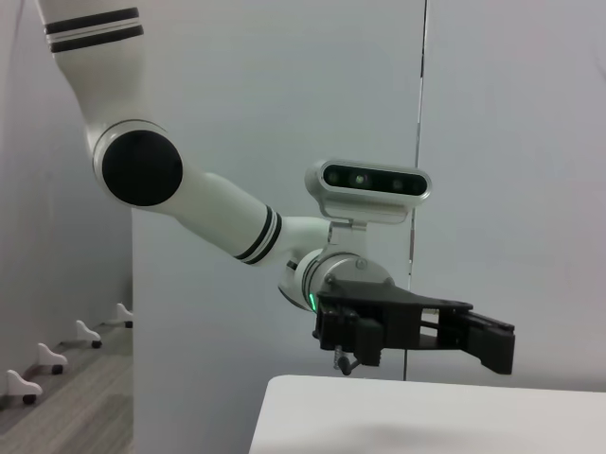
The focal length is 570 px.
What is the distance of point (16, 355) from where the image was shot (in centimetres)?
292.9

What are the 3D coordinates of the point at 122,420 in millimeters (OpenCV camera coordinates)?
(-823, 848, 2551)

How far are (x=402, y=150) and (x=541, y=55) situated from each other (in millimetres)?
212

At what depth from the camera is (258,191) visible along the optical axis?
2.694 feet

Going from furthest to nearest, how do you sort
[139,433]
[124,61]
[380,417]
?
[139,433] → [380,417] → [124,61]

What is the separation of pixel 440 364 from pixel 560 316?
18.4 cm

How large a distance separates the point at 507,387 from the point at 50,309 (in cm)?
303.8

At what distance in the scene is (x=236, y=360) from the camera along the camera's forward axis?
86.9 centimetres

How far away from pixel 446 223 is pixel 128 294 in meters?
3.606

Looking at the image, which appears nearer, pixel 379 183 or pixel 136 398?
pixel 379 183

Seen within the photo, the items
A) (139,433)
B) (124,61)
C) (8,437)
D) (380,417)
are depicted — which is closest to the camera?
(124,61)

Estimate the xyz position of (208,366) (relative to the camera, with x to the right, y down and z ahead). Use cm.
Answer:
(-15.2, 21.0, 87.2)

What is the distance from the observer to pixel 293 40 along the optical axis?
77.2 centimetres

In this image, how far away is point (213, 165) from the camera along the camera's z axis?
0.820 metres

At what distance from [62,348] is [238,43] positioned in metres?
3.078

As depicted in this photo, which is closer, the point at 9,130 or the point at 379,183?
the point at 379,183

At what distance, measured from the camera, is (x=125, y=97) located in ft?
1.441

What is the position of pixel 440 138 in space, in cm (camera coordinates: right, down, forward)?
(17.8, -12.2, 78.1)

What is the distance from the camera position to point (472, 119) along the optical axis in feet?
2.536

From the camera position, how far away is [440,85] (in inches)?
30.14

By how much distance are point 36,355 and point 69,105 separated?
139.4 cm

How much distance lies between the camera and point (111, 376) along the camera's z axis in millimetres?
3029
